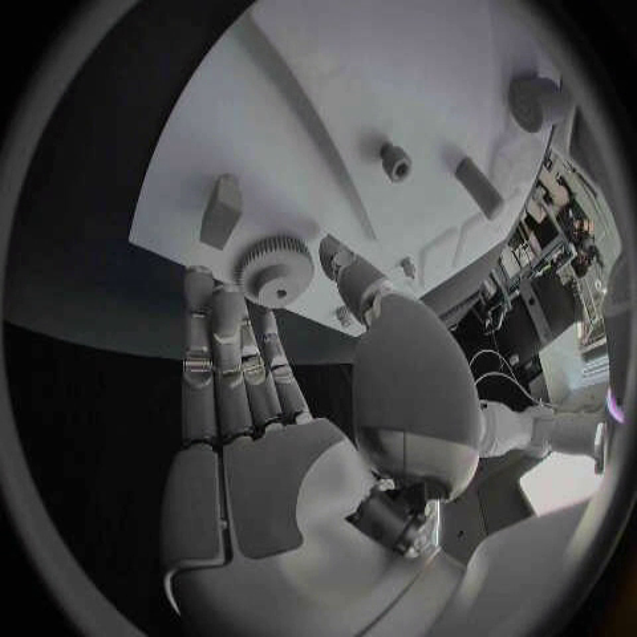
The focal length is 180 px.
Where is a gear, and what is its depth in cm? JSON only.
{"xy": [275, 266], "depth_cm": 12.0}
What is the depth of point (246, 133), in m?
0.063
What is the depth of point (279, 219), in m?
0.108
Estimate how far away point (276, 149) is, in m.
0.074
